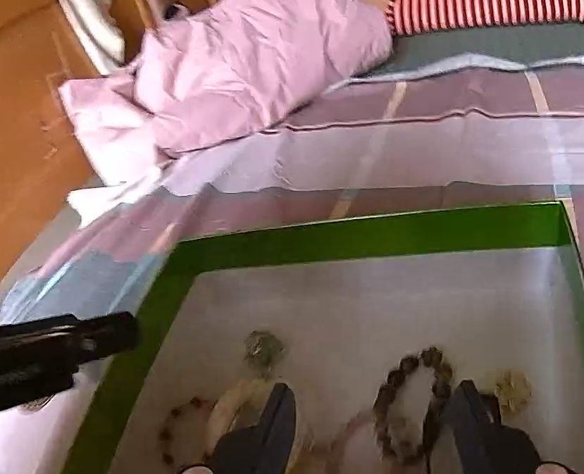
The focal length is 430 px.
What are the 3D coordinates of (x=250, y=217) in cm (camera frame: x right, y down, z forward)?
(-4.5, -2.1, 46.5)

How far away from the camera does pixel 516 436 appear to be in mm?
78

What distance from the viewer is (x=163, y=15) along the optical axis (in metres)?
0.847

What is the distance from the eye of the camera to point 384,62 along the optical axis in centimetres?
71.8

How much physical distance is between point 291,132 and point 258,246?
0.333 m

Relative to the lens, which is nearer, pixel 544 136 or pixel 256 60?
pixel 544 136

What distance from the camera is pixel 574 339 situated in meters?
0.191

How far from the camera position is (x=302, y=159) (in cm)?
53.1

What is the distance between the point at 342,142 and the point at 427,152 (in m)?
0.118

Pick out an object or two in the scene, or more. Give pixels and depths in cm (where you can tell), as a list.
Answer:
- brown bead bracelet [415, 400]
- pink quilt [242, 58]: 63.4 cm
- pale pink bracelet [360, 471]
- greenish necklace [265, 348]

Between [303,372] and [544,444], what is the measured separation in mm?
162

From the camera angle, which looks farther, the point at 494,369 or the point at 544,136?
the point at 544,136

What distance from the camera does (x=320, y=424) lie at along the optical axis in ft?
0.811

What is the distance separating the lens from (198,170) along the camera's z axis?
1.981ft

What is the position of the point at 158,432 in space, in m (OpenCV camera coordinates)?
(-0.101, 0.135, 0.279)

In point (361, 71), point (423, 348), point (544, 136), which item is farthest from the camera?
point (361, 71)

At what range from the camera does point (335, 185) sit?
456mm

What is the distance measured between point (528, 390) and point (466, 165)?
0.258m
